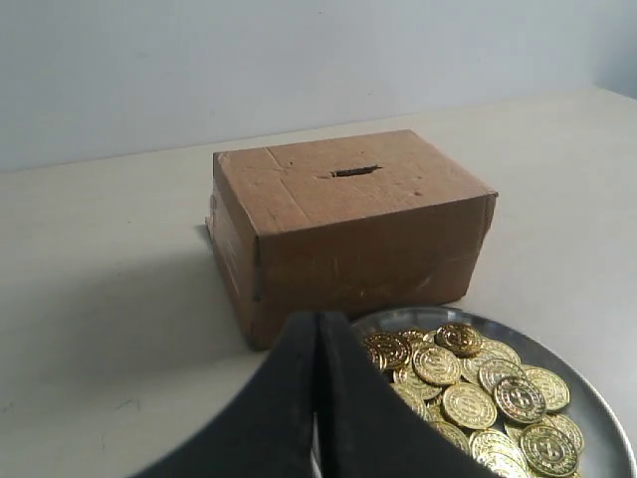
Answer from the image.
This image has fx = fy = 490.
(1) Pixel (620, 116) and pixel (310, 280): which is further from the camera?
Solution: pixel (620, 116)
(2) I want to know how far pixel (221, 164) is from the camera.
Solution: 39.4 cm
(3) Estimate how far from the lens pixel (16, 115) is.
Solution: 55.9 cm
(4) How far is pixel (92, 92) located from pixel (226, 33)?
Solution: 17.6 cm
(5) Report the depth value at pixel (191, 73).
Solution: 62.5 cm
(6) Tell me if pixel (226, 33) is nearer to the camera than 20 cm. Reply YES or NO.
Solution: NO
